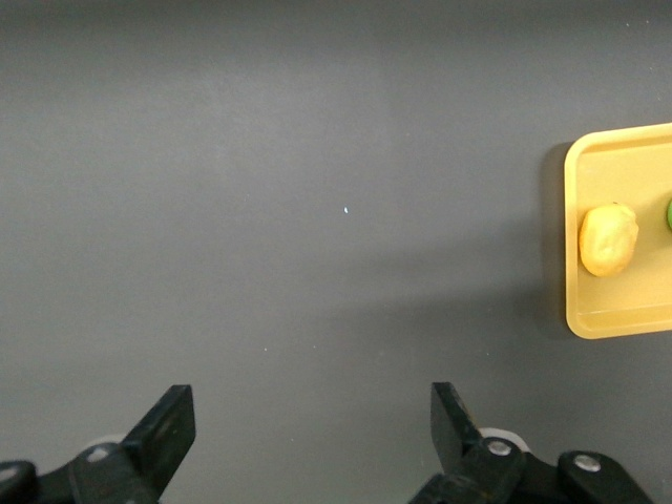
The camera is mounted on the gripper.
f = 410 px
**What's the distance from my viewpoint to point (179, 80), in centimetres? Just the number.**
48.4

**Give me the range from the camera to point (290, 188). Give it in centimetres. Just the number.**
51.1

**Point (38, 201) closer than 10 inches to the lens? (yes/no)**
No

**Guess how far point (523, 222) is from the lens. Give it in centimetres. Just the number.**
52.3

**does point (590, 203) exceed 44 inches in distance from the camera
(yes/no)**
No

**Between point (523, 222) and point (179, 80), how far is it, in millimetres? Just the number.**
462

